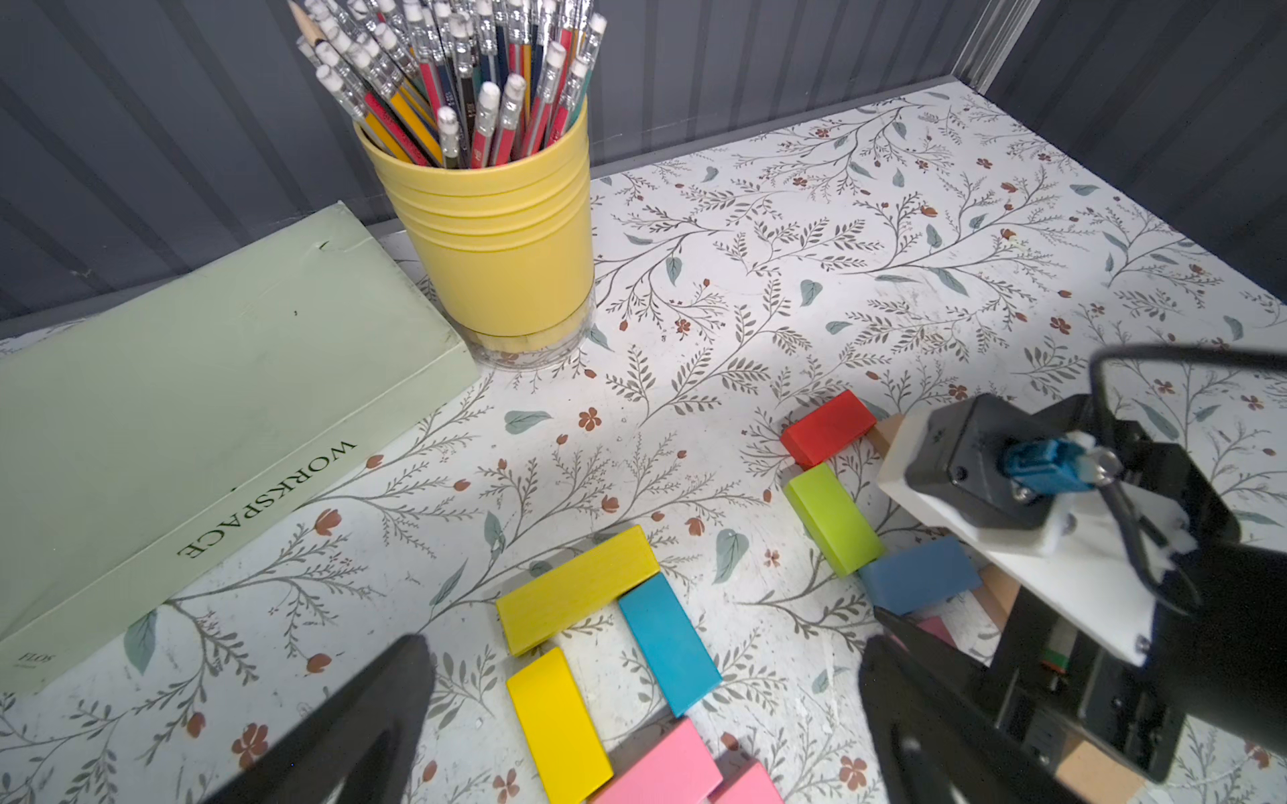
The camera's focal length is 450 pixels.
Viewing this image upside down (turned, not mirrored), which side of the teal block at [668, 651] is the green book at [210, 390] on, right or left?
Right.
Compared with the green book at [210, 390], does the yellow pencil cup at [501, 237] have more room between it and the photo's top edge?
No.
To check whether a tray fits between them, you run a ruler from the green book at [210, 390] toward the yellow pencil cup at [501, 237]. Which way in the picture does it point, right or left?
Right.
